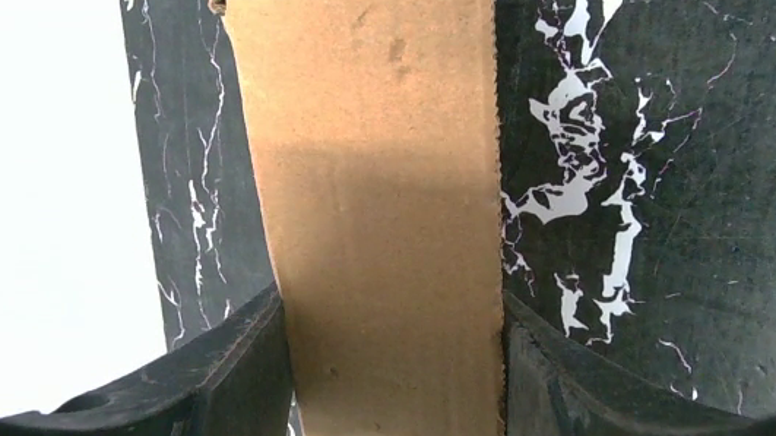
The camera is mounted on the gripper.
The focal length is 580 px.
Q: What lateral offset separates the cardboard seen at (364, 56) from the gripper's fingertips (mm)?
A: left: 5
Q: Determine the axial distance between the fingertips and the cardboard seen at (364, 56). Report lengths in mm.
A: 14
